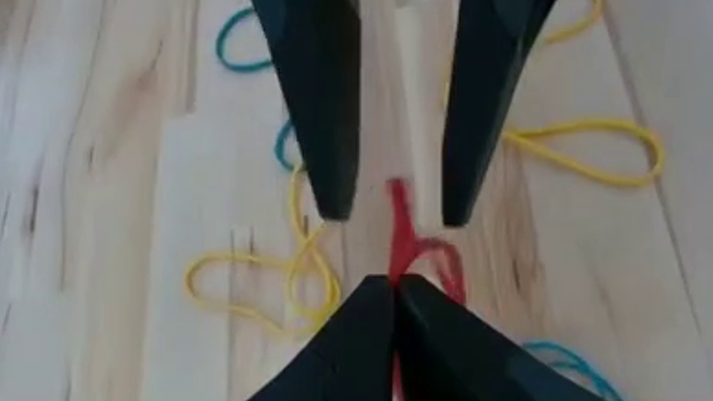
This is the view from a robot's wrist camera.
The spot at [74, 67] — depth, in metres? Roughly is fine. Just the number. 0.36
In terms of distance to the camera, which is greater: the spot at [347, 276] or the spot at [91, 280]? spot at [91, 280]
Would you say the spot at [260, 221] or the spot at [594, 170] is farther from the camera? spot at [260, 221]
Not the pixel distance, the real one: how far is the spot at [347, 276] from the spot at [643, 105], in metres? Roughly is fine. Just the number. 0.13
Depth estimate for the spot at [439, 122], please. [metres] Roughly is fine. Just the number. 0.26
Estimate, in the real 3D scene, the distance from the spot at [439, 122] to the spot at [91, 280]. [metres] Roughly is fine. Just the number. 0.18
